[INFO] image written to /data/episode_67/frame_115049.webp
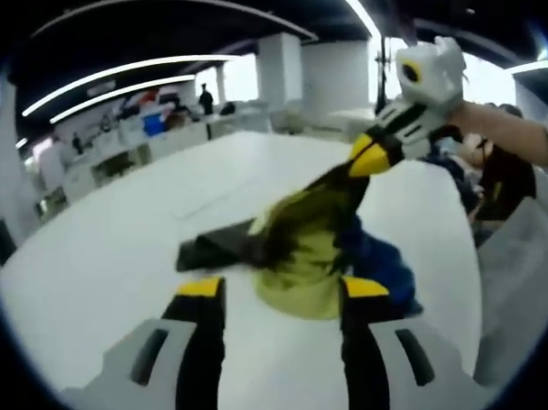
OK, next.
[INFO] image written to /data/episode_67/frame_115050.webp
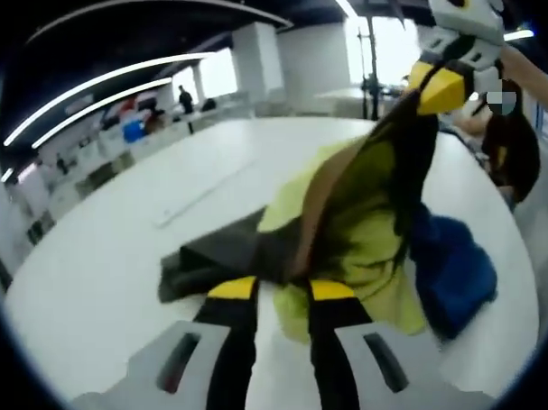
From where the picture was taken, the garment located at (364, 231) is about 5.3 inches away.
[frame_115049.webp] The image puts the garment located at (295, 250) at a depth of 9.2 inches.
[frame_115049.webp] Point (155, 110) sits 186.7 inches from the camera.
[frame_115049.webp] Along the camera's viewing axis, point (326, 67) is 149.0 inches out.
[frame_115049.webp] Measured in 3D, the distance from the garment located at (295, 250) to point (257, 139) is 32.8 inches.
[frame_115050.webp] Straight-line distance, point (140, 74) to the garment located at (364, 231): 266.5 inches.
